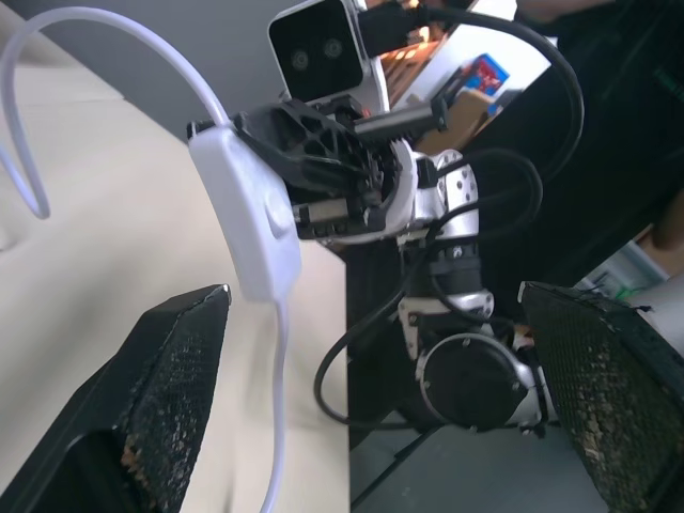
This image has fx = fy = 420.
Depth to the spot at 418,33, please. Reply in plain English. Answer: From the look of it, the spot at 418,33 is 0.204 m from the camera.
What's the range from the camera to the spot at 92,381? Reply in plain English. Answer: The distance from the camera to the spot at 92,381 is 0.060 m.
If I'm looking through this camera, how far away is the spot at 200,402? Reply in plain English. Answer: The spot at 200,402 has a depth from the camera of 0.080 m.
